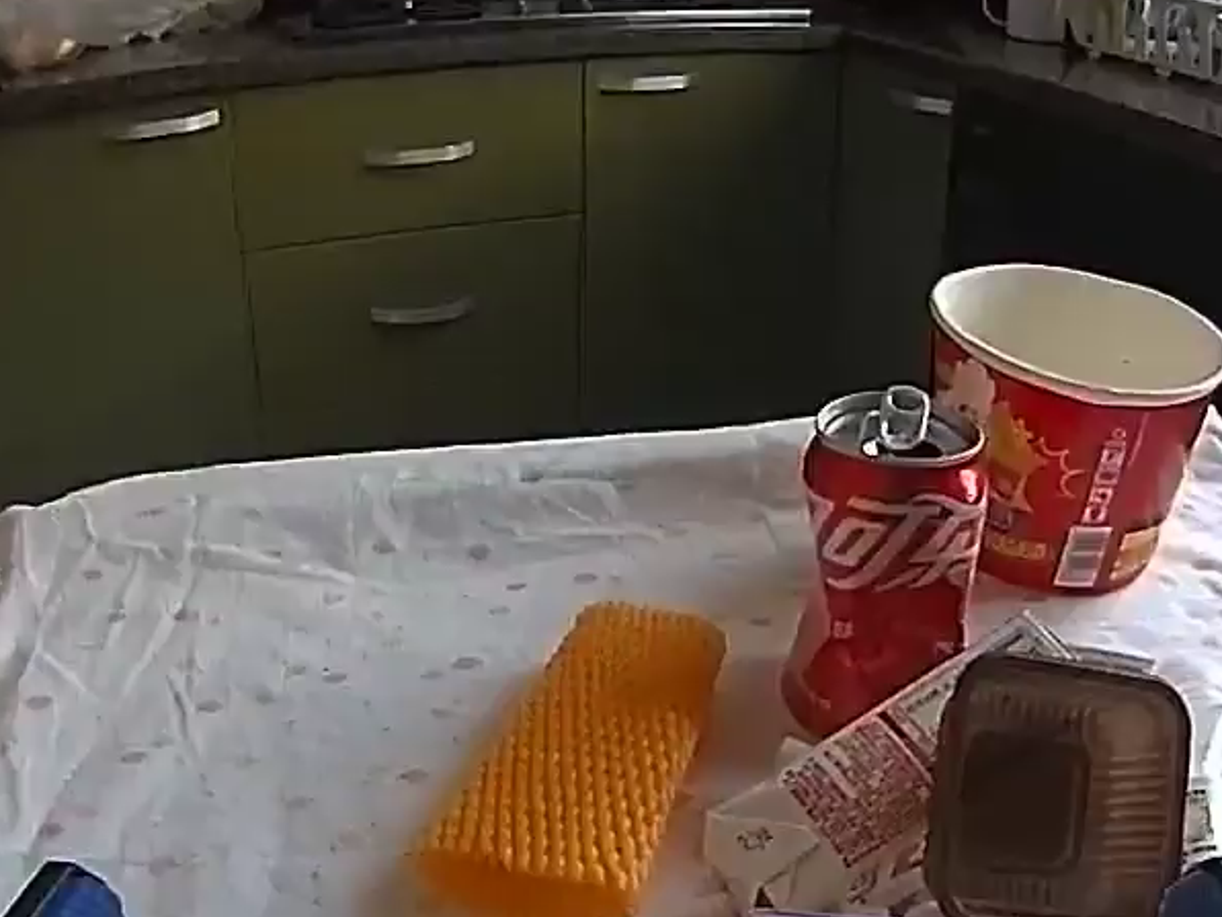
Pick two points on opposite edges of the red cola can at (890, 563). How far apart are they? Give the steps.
Actual size ≈ 5.1 cm
Edges: (817, 556), (975, 572)
Size in the image = √((975 - 817)² + (572 - 556)²) = 159 px
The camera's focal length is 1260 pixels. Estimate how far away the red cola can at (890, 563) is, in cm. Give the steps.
Depth = focal length · actual size / size in the image = 1260 · 5.1 / 159 = 40.4 cm
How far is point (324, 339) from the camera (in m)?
1.65
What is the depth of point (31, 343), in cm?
150.6
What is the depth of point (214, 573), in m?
0.51
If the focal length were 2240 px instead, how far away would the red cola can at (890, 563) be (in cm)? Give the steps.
Depth = focal length · actual size / size in the image = 2240 · 5.1 / 159 = 71.8 cm
